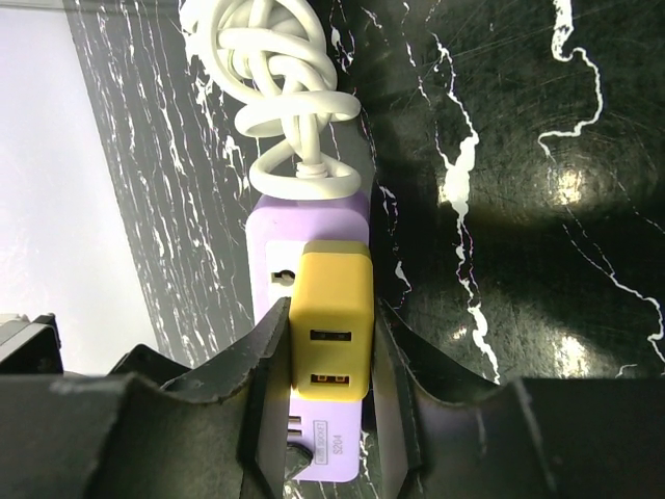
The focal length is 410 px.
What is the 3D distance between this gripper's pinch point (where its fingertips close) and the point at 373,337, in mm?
30

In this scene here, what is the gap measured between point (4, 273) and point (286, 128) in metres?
0.747

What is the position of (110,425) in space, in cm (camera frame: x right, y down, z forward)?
(-1.9, 1.4, 3.4)

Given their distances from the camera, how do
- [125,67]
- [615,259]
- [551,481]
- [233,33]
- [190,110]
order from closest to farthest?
1. [551,481]
2. [615,259]
3. [233,33]
4. [190,110]
5. [125,67]

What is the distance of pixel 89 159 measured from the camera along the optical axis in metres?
0.718

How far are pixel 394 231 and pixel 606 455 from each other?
0.149m

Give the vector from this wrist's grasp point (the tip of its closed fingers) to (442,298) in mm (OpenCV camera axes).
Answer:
(44, -1, 16)

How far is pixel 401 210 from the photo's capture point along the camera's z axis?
17.0 cm

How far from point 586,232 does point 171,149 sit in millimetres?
374

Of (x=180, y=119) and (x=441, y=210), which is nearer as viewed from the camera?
(x=441, y=210)

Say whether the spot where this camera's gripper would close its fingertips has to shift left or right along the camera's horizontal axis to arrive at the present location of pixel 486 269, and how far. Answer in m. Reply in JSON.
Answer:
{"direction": "right", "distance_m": 0.055}

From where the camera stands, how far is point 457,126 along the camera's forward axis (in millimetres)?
138

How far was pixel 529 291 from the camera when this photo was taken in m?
0.133

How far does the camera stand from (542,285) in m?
0.129

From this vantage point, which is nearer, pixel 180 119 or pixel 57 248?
pixel 180 119

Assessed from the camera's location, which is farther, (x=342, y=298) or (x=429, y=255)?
(x=429, y=255)

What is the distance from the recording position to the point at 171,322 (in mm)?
618

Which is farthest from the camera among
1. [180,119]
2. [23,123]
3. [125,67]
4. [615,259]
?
[23,123]

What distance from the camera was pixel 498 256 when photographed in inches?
5.47

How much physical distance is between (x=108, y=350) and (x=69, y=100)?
1.506 ft

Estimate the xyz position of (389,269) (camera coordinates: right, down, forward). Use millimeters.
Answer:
(24, 7, 186)

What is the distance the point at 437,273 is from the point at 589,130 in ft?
0.244

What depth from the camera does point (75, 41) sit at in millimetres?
635

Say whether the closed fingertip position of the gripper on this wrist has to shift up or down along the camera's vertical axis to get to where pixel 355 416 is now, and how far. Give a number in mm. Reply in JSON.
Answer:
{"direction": "down", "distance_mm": 59}

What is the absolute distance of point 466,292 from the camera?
0.506ft

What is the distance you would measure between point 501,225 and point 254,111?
0.318ft

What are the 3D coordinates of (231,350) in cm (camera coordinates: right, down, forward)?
(-2.5, 2.3, 9.5)
